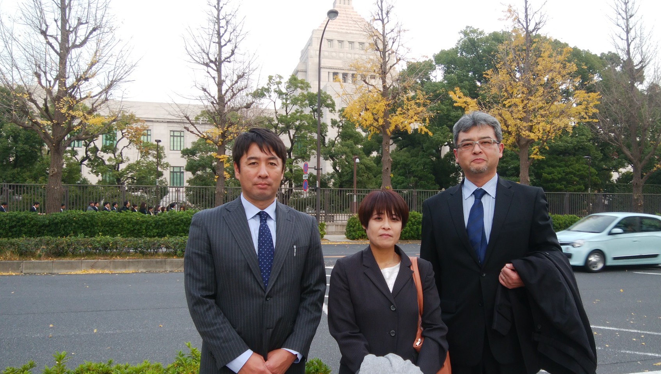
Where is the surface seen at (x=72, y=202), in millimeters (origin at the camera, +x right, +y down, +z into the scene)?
(-10379, 620, 19659)

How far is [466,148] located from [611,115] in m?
24.7

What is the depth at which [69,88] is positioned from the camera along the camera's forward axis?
1556cm

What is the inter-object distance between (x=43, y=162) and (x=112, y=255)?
2609 cm

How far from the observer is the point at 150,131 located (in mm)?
54229

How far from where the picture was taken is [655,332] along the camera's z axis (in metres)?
6.22

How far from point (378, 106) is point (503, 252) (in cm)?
1728

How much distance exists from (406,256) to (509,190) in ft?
2.28

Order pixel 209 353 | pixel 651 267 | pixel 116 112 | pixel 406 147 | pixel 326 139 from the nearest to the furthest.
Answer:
pixel 209 353, pixel 651 267, pixel 116 112, pixel 406 147, pixel 326 139

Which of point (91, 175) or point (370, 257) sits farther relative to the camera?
point (91, 175)

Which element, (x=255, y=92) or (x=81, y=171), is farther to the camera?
(x=81, y=171)

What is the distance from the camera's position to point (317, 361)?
3.41 m

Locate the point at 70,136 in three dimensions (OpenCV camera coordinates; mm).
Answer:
(-8829, -1718, 16714)

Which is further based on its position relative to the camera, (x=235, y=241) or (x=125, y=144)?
(x=125, y=144)

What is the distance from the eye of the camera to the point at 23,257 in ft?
39.9

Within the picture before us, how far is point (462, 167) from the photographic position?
109 inches

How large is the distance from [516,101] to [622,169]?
39.9 m

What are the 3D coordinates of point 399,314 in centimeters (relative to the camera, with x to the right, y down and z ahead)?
(34, 62, 227)

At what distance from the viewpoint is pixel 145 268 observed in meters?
11.9

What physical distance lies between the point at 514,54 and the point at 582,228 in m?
10.8

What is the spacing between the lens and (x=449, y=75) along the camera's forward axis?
108 feet

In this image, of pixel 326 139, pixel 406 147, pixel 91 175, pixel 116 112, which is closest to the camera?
pixel 116 112

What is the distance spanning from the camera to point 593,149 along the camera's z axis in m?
31.0
